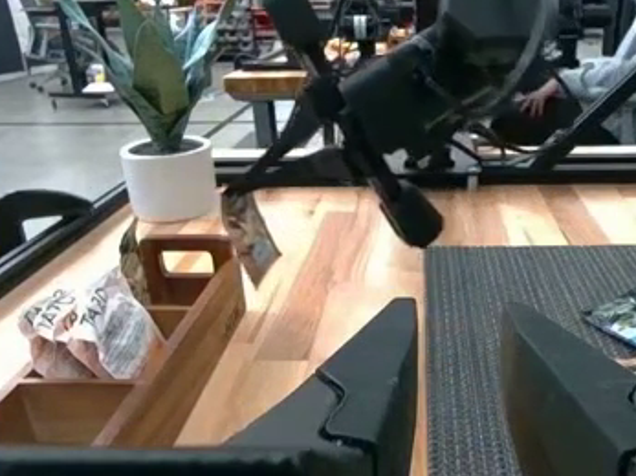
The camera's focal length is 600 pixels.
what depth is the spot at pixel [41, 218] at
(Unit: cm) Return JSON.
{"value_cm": 71.0}
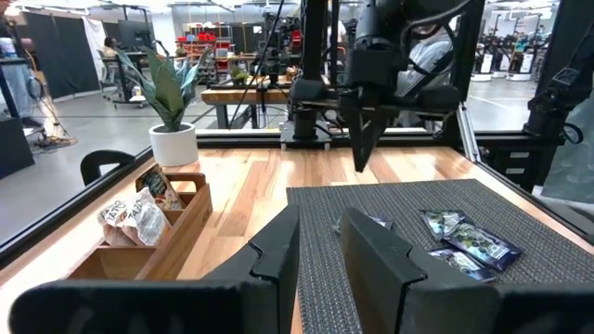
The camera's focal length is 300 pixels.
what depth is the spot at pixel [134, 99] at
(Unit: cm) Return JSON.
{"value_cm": 442.3}
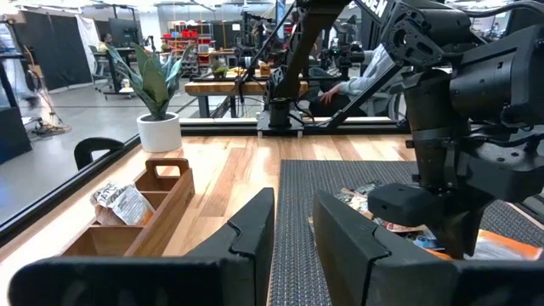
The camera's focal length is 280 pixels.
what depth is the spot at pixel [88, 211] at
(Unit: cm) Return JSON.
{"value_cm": 43.4}
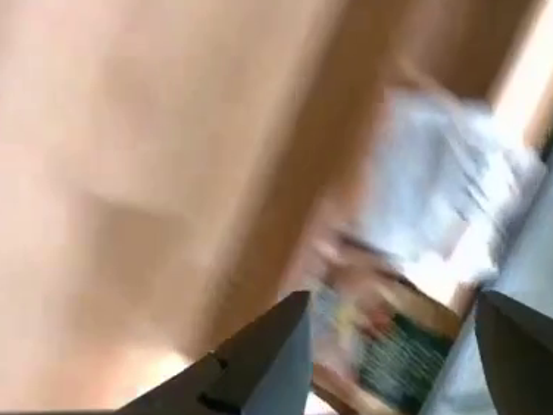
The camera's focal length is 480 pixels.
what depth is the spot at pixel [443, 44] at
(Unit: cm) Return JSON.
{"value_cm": 23.0}
